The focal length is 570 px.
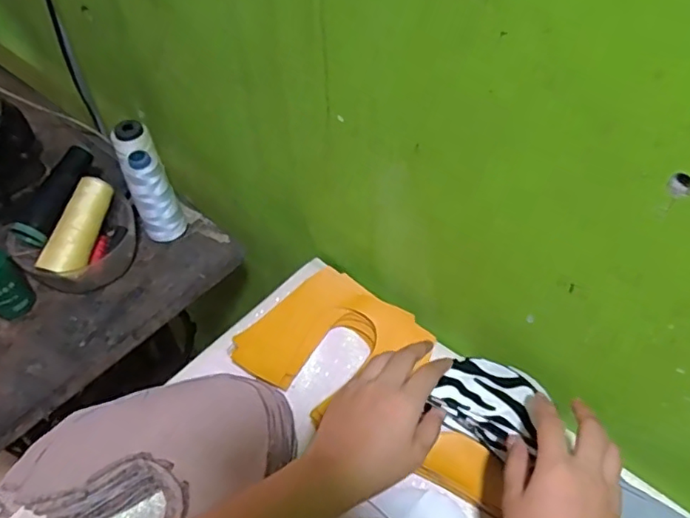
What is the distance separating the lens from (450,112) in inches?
15.25

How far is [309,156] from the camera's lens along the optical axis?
0.551 meters

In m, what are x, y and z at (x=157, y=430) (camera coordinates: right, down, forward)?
(-0.149, 0.136, 0.461)

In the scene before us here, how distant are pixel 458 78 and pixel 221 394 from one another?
0.313m

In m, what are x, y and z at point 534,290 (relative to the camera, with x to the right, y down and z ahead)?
(0.150, 0.025, 0.442)

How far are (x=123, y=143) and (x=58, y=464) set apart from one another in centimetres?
33.2

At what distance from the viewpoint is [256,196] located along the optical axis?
26.35 inches

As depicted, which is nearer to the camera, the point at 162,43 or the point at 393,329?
the point at 393,329

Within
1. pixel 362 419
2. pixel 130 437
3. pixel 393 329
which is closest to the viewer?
pixel 362 419

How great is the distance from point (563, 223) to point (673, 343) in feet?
0.361

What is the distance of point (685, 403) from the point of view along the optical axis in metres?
0.397

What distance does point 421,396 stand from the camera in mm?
416

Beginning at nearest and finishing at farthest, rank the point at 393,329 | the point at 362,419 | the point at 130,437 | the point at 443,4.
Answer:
the point at 443,4, the point at 362,419, the point at 130,437, the point at 393,329

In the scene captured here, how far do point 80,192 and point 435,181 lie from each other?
39.4 centimetres

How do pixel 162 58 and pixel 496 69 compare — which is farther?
pixel 162 58

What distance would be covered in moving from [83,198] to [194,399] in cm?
27.3

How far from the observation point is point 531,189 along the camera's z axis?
0.378 metres

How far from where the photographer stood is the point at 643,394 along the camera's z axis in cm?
41.9

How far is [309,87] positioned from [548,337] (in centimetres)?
28.8

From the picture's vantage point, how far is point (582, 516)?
35.0cm

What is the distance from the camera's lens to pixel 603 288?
15.17 inches

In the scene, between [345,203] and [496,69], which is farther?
[345,203]

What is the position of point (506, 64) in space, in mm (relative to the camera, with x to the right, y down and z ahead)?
(97, -116, 336)
